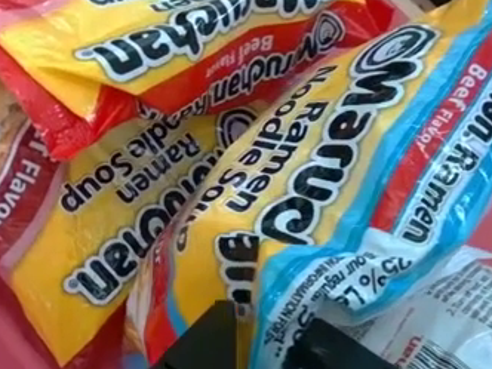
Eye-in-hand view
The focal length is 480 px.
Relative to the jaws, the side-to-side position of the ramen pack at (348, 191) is 0.7 inches right.
